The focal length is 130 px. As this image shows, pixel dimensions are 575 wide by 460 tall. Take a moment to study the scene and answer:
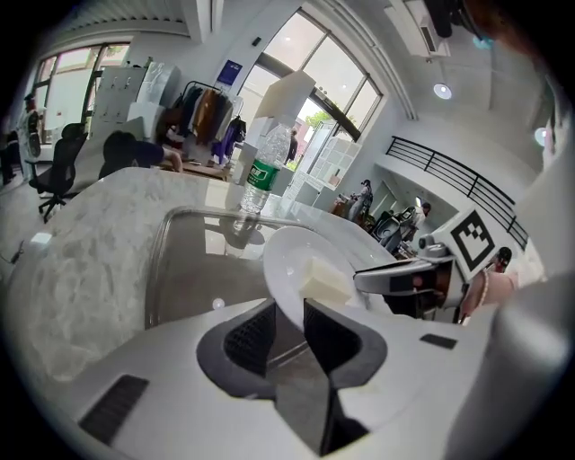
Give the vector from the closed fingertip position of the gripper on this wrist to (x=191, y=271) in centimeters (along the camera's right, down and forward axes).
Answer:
(-12.4, -0.3, 2.7)

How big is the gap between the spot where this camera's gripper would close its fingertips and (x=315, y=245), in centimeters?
7.1

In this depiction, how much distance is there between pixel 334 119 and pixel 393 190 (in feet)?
14.427

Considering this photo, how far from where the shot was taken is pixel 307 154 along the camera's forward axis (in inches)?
146.81

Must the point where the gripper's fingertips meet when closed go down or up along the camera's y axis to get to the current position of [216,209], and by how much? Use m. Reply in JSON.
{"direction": "up", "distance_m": 0.095}

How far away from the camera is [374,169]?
4.258m

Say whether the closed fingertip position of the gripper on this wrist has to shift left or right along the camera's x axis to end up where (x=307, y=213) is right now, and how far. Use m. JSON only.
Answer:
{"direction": "right", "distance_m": 0.065}

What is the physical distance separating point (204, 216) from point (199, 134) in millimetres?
2513

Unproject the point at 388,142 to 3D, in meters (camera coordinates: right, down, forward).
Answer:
(3.590, -3.174, 3.722)

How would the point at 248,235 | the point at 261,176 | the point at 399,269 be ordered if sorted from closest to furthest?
1. the point at 399,269
2. the point at 248,235
3. the point at 261,176

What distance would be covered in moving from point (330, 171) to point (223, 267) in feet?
11.008

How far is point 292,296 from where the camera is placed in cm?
11.2

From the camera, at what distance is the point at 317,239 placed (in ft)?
0.568

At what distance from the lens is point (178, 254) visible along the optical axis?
0.143m

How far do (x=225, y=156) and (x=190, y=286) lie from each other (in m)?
2.755

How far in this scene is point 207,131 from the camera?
5.857 ft

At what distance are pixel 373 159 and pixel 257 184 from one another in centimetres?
532.1

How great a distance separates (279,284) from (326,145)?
3800 millimetres

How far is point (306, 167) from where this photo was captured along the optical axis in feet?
12.037

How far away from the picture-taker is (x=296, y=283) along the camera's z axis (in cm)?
12.5

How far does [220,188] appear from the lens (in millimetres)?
357

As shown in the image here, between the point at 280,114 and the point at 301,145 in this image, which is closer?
the point at 280,114

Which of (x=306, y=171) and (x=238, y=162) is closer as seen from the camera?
(x=238, y=162)

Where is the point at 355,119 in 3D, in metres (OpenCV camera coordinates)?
(2.027, -3.387, 3.222)

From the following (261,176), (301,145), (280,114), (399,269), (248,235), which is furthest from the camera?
(301,145)

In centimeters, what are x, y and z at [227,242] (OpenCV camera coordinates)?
(-9.9, 2.0, 20.6)

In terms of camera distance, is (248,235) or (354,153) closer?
(248,235)
